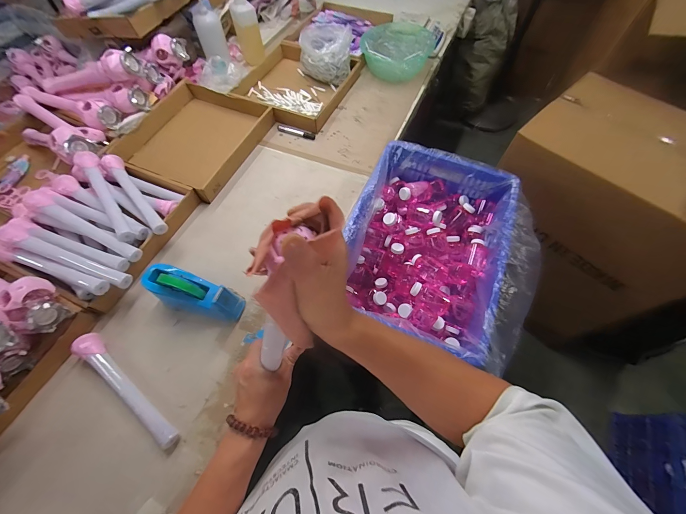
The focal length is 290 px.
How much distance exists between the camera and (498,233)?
2.274ft

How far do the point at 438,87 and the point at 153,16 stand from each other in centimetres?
164.3

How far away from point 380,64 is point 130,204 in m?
0.947

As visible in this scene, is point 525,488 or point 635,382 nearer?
point 525,488

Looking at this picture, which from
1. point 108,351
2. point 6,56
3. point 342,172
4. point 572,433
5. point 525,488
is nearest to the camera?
point 525,488

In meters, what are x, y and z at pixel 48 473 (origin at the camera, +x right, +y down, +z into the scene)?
(-0.563, 0.414, 0.558)

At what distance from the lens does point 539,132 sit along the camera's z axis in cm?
87.0

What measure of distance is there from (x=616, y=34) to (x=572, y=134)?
819 millimetres

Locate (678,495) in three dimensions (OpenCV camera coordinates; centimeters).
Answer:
(101.6, 72.3, 88.1)

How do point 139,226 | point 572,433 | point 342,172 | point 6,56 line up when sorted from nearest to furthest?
point 572,433 < point 139,226 < point 342,172 < point 6,56

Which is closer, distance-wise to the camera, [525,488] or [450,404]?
[525,488]

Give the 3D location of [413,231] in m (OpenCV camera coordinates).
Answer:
(0.185, -0.067, 0.766)

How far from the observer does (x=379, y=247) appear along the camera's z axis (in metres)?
0.790

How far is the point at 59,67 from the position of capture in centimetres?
154.0

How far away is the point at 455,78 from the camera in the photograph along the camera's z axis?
1.929 m

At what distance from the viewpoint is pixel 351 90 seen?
1107mm

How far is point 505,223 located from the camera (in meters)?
0.685

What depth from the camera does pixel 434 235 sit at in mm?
742

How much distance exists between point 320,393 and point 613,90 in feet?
4.679

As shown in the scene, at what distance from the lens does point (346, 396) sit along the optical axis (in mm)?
1214

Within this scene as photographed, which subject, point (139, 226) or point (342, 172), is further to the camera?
point (342, 172)

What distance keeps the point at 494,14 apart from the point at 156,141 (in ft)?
6.494

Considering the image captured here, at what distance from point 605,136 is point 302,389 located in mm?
1311
